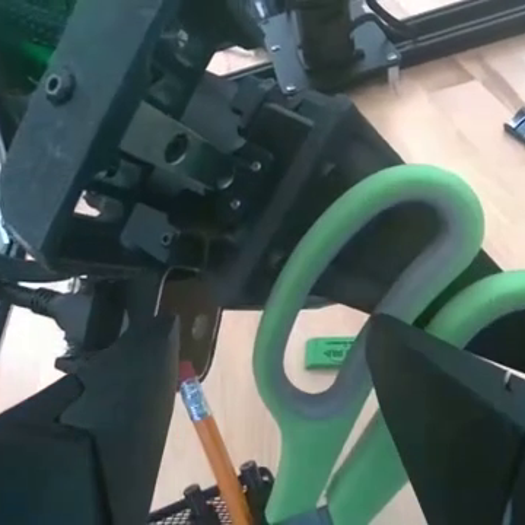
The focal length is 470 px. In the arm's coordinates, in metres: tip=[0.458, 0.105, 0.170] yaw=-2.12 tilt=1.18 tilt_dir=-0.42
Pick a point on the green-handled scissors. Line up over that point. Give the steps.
Green-handled scissors: at (314, 416)
Where the gripper would land: (287, 349)
Error right in the picture: about 0.001 m
Error up in the picture: about -0.006 m
Picture right, in the arm's axes = (cos(yaw), sin(yaw)) = (cos(-2.12), sin(-2.12)) = (-0.522, -0.853)
Picture up, in the arm's axes = (-sin(yaw), cos(yaw)) = (0.853, -0.522)
Move = error right * picture right + error up * picture up = 0.001 * (-0.522, -0.853) + (-0.006) * (0.853, -0.522) = (-0.006, 0.002) m
Target = tip + move = (0.458, 0.105) + (-0.006, 0.002) = (0.452, 0.107) m
Length of the move = sqrt((-0.006)^2 + 0.002^2) = 0.006 m
Lined up already (within 0.02 m)? 0.006 < 0.02, so yes
